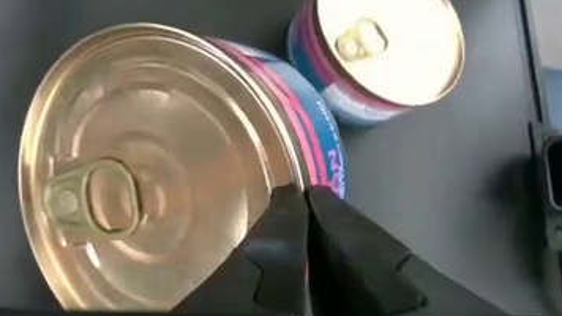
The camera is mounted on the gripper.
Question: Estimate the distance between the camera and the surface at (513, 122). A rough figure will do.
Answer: It's about 333 millimeters away.

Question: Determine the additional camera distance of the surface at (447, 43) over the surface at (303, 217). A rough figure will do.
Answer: 169 millimeters farther.

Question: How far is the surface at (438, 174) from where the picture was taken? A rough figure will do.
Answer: Somewhere near 294 millimeters.

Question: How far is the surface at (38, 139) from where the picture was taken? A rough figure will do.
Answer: The camera is 131 millimeters from the surface at (38, 139).

